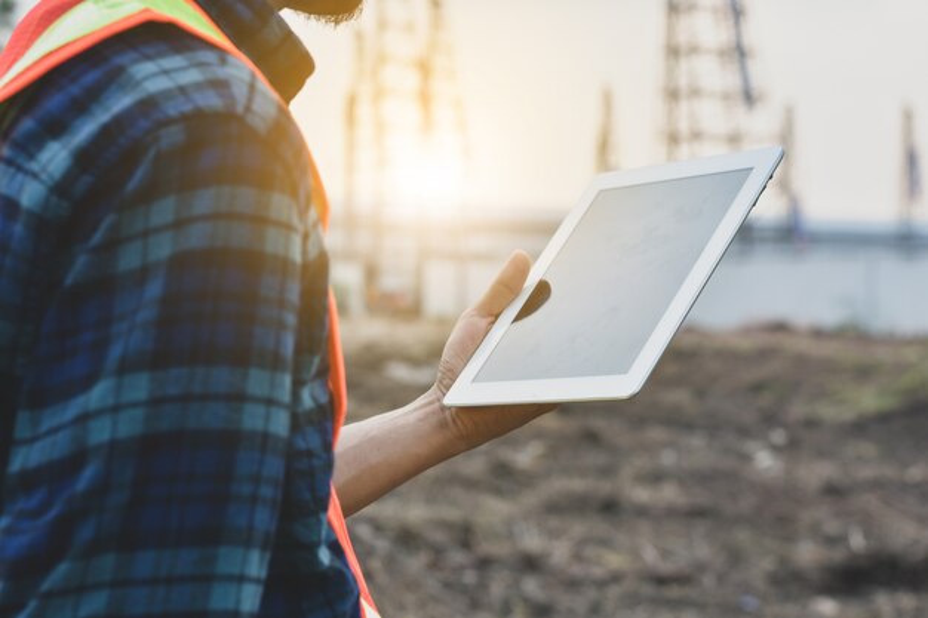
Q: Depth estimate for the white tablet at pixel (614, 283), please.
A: 131.7 cm
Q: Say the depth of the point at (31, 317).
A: 98.4 cm
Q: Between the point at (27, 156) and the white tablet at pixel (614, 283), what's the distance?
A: 47.8 cm
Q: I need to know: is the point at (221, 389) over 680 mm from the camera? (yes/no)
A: Yes
